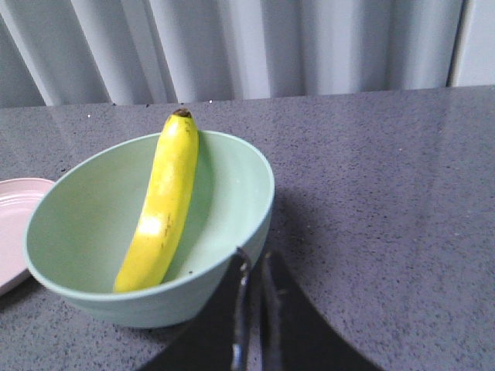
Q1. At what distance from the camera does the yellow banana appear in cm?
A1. 32.3

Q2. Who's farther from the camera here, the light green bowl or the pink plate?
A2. pink plate

